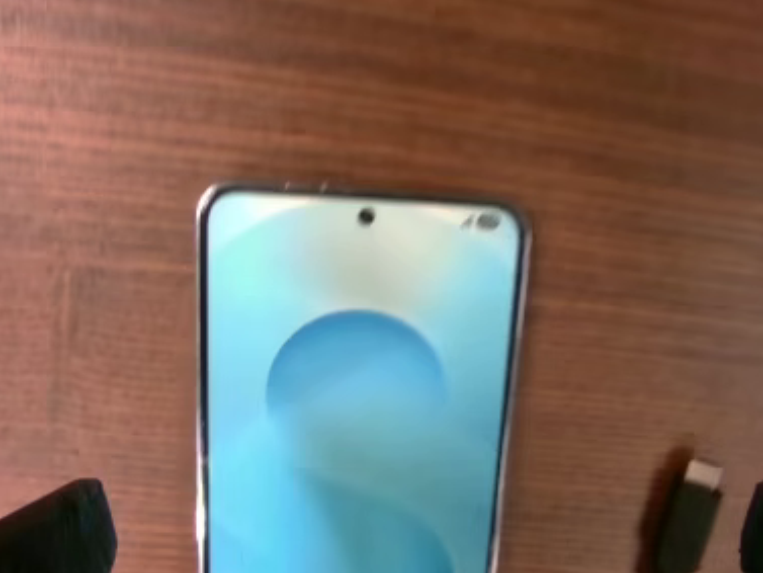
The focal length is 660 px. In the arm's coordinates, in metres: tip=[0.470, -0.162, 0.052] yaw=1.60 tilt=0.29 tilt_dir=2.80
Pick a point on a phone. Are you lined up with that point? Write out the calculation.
Phone: pixel (365, 284)
Spot straight below the gripper: (406, 389)
Offset right in the picture: about -0.008 m
Offset up in the picture: about 0.024 m
Picture right, in the arm's axes = (cos(yaw), sin(yaw)) = (cos(1.60), sin(1.60)) = (-0.029, 1.000)
Picture up, in the arm's axes = (-sin(yaw), cos(yaw)) = (-1.000, -0.029)
Move = offset right * picture right + offset up * picture up = -0.008 * (-0.029, 1.000) + 0.024 * (-1.000, -0.029) = (-0.024, -0.009) m
New position = tip + move = (0.470, -0.162) + (-0.024, -0.009) = (0.446, -0.171) m
Length of the move = sqrt((-0.024)^2 + (-0.009)^2) = 0.026 m
Lined up (within 0.02 m)? 0.026 >= 0.02, so no
